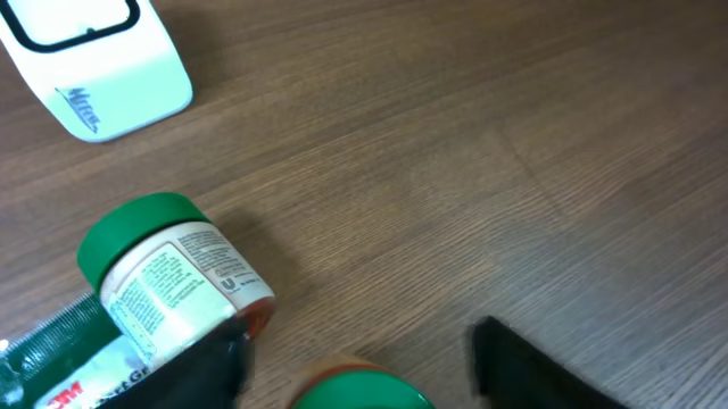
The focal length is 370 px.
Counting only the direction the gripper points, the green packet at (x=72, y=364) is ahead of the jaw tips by 6.6 centimetres.
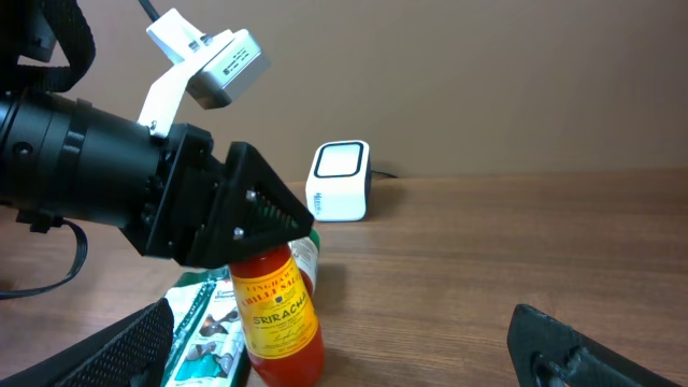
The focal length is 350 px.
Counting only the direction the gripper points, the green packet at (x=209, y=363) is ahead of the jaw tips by 13.8 centimetres.
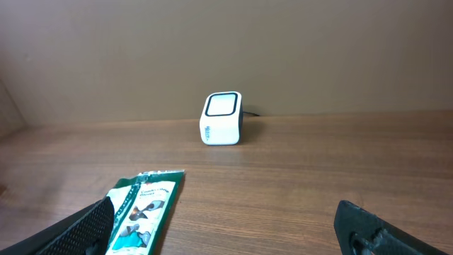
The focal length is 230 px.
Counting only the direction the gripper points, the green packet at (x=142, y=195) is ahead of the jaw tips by 22.3 centimetres.
